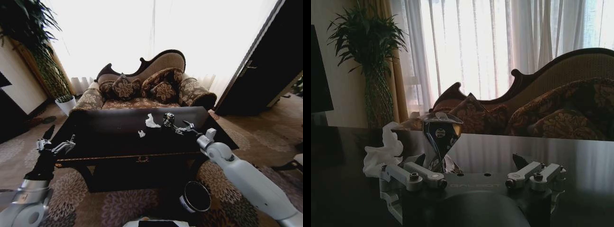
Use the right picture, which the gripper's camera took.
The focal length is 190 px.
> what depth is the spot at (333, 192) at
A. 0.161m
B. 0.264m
B
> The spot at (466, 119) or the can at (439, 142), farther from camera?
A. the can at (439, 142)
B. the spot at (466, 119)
B
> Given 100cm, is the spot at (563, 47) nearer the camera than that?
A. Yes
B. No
B
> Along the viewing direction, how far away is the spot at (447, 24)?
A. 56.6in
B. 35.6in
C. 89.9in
C
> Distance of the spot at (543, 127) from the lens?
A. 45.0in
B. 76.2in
A
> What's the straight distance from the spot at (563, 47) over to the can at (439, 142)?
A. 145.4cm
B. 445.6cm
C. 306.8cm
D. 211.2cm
D
